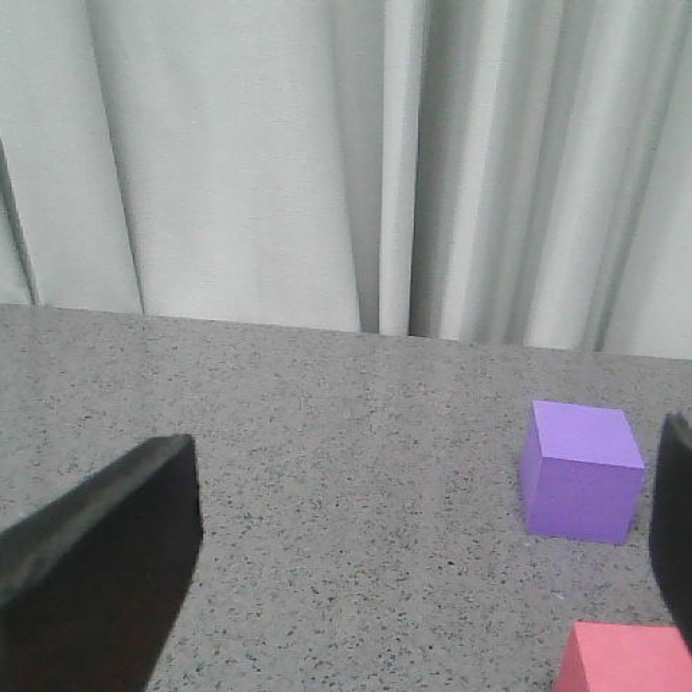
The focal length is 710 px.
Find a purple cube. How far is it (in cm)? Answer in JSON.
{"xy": [584, 467], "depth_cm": 41.5}
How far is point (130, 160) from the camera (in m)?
0.60
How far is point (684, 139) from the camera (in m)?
0.61
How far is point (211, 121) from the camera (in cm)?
58.4
